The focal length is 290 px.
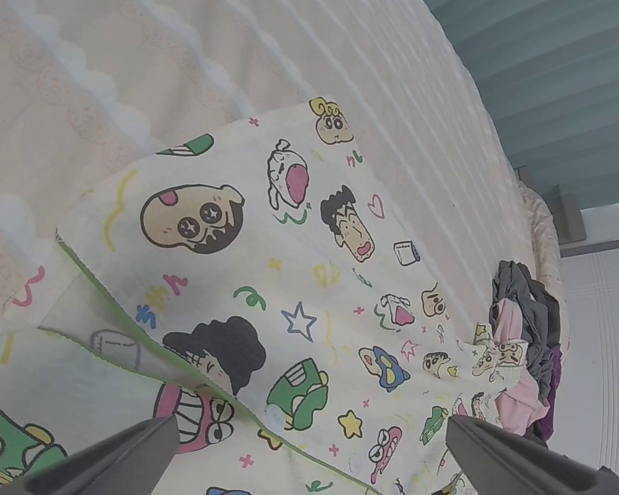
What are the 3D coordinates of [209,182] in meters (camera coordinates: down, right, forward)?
(-0.037, -0.055, 0.158)

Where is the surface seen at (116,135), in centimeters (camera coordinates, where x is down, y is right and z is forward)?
(-6.1, -10.1, 13.5)

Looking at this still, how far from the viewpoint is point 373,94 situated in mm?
336

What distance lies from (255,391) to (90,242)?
11.3 cm

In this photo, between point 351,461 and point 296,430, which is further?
point 351,461

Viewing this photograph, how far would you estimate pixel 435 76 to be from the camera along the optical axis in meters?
0.57

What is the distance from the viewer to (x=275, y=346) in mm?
163

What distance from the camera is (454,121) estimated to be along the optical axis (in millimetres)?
569

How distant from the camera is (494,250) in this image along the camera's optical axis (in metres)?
0.57

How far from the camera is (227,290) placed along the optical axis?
0.504 ft

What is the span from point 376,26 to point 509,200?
2.254 feet

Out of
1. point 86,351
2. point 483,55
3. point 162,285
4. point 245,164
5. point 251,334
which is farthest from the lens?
point 483,55

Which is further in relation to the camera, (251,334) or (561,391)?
(561,391)

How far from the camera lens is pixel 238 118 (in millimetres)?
192

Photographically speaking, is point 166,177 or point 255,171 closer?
point 166,177

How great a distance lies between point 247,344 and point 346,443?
110 millimetres

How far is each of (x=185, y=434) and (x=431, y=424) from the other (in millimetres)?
255

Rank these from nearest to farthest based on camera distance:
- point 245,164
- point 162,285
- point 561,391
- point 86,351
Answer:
1. point 86,351
2. point 162,285
3. point 245,164
4. point 561,391

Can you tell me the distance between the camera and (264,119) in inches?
8.14

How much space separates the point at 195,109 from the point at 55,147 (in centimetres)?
8.5

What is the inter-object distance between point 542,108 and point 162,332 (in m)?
1.67

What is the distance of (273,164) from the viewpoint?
19.5 cm

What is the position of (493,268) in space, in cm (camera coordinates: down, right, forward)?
(3.6, 37.8, 54.7)
